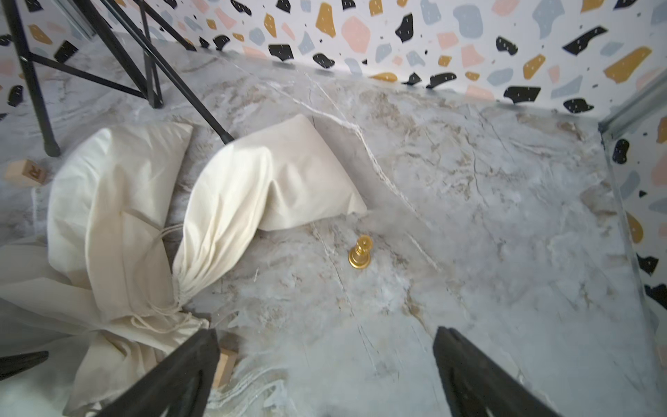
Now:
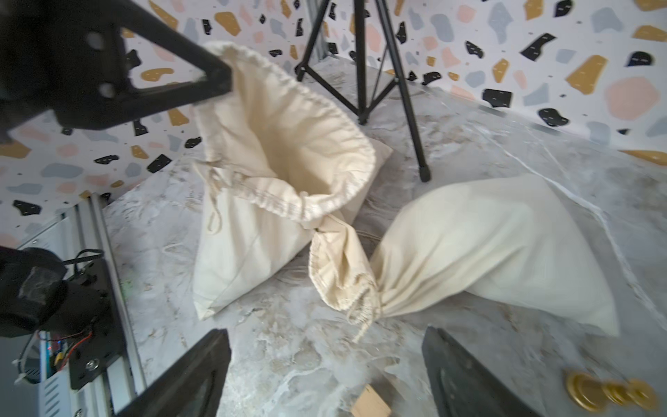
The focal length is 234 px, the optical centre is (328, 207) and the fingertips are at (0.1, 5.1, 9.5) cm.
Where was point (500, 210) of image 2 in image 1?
[256, 157]
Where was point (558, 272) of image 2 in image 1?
[309, 188]
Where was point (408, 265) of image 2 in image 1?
[205, 233]
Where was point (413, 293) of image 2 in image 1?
[215, 256]
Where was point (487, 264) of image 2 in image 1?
[259, 205]
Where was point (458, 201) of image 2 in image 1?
[227, 160]
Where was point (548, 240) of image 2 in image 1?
[289, 167]
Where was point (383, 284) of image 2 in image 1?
[189, 262]
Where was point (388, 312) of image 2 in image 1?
[204, 283]
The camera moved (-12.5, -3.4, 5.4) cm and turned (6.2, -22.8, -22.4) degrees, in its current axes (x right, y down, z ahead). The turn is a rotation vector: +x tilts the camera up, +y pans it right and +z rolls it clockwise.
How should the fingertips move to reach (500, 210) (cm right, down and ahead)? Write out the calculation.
Same point in image 1: (256, 157)
Lens distortion: small
Without the rotation = (256, 157) rotated by (-6.2, 22.8, 22.4) degrees = (368, 179)
Parallax in x = 368 - 500 = -132 px
Pixels from centre = 368 - 328 = 40 px
Depth = (focal length * move right - pixels from centre * move ahead) / parallax = (234 * (-12.5) - 40 * 5.4) / (-132) = (-2925 - 216) / (-132) = -3141 / (-132) = 23.8 cm
Right of the camera = (x - centre x) * depth / focal length = (500 - 328) * 23.8 / 234 = 17.5 cm
Down from the camera = (y - centre y) * depth / focal length = (210 - 207) * 23.8 / 234 = 0.3 cm
From the fingertips = (right, down, depth) - fingertips = (17.5, 0.3, 23.8) - (0.1, 5.1, 9.5) = (17.4, -4.8, 14.3) cm
Would the fingertips close on that exact spot? no
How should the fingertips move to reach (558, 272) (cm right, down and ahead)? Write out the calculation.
Same point in image 1: (309, 188)
Lens distortion: small
Without the rotation = (309, 188) rotated by (-6.2, 22.8, 22.4) degrees = (406, 225)
Parallax in x = 406 - 558 = -152 px
Pixels from centre = 406 - 328 = 78 px
Depth = (focal length * move right - pixels from centre * move ahead) / parallax = (234 * (-12.5) - 78 * 5.4) / (-152) = (-2925 - 421.2) / (-152) = -3346.2 / (-152) = 22.0 cm
Right of the camera ~ 21.7 cm
Down from the camera ~ 5.8 cm
From the fingertips = (right, down, depth) - fingertips = (21.7, 5.8, 22.0) - (0.1, 5.1, 9.5) = (21.6, 0.7, 12.5) cm
Would the fingertips close on that exact spot? no
